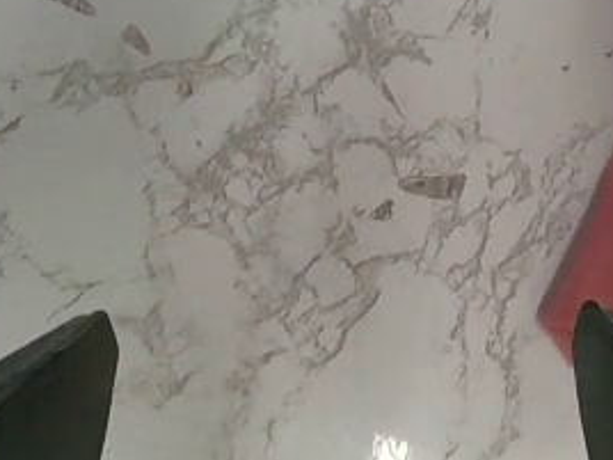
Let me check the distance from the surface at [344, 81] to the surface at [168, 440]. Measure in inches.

About 4.7 in.

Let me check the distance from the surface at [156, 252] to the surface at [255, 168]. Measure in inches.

About 1.5 in.

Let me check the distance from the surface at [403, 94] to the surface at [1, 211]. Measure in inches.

About 5.0 in.

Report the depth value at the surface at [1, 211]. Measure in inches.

About 9.1 in.

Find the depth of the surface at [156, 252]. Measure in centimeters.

About 25.0 cm.

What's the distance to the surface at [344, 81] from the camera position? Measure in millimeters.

About 275 mm.

